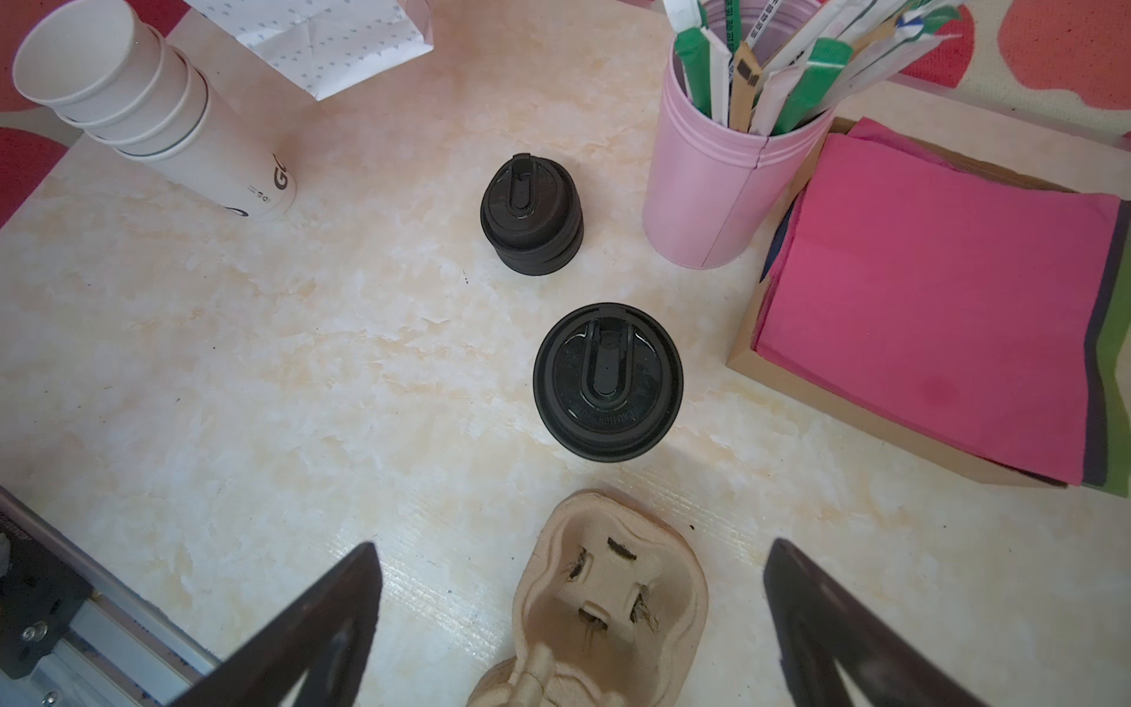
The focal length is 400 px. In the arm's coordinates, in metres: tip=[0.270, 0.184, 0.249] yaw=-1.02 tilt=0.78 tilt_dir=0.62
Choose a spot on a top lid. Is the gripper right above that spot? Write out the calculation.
Top lid: at (528, 197)
Spot straight below the gripper: (587, 513)
Error right in the picture ≈ -0.048 m
Error up in the picture ≈ 0.229 m
Picture right, in the arm's axes = (cos(yaw), sin(yaw)) = (cos(-1.02), sin(-1.02)) = (0.523, -0.852)
Picture up, in the arm's axes = (-sin(yaw), cos(yaw)) = (0.852, 0.523)
Move = error right × picture right + error up × picture up = -0.048 × (0.523, -0.852) + 0.229 × (0.852, 0.523) = (0.170, 0.161) m
Goal = tip + move = (0.270, 0.184) + (0.170, 0.161) = (0.440, 0.345) m
Distance to move = √(0.170² + 0.161²) = 0.234 m
Lined up (within 0.02 m)? 0.234 ≥ 0.02, so no
